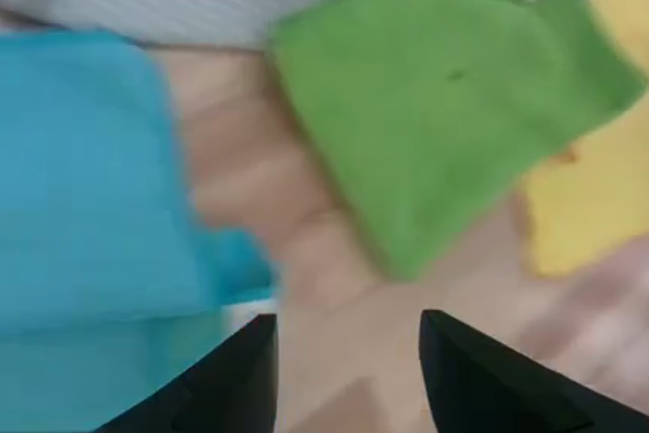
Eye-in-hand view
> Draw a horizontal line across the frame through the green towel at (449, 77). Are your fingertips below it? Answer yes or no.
yes
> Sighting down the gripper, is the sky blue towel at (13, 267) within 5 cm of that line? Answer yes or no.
no
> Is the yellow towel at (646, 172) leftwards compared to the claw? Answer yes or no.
no
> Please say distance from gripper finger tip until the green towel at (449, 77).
21.1 cm
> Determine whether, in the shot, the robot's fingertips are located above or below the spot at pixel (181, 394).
above
